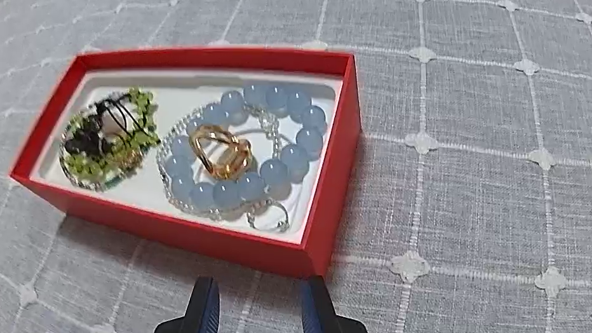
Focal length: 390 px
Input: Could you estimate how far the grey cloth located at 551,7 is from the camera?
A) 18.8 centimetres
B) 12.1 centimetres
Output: A)
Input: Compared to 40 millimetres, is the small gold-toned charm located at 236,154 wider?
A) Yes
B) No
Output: B)
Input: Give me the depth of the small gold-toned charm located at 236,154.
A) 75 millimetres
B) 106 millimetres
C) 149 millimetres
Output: C)
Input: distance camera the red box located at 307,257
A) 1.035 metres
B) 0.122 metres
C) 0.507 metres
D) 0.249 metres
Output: B)
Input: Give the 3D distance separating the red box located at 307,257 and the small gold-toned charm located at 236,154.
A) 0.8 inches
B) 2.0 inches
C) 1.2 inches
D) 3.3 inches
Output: B)
